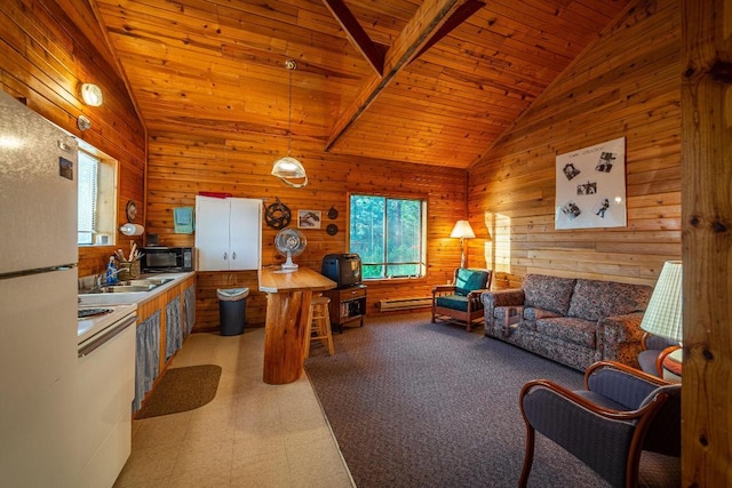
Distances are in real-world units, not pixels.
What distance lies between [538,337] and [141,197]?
5.16m

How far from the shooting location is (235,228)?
14.6ft

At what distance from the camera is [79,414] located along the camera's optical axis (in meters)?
1.19

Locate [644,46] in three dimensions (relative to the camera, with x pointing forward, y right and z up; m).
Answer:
(3.32, 2.97, 2.11)

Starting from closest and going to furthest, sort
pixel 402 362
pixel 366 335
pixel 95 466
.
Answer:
pixel 95 466 < pixel 402 362 < pixel 366 335

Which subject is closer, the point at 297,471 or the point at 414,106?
the point at 297,471

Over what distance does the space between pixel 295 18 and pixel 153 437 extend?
3.72 meters

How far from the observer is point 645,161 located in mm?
3287

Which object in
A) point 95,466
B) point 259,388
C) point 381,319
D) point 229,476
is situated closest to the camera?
point 95,466

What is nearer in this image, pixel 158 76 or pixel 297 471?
pixel 297 471

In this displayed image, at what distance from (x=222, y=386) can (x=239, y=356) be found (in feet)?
2.47

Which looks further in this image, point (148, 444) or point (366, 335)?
point (366, 335)

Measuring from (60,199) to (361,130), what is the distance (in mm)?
4109

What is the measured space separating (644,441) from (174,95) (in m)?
5.12

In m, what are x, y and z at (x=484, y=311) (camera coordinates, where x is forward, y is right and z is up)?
(4.24, 1.61, -0.92)

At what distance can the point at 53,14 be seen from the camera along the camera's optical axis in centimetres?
225

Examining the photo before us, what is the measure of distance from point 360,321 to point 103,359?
358 cm

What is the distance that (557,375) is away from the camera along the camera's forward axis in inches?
120

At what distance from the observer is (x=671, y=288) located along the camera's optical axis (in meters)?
1.32

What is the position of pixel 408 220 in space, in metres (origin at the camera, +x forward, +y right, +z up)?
(5.74, 0.79, 0.44)

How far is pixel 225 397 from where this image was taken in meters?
2.59

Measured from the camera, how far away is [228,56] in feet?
11.3

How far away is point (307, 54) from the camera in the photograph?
3467 millimetres
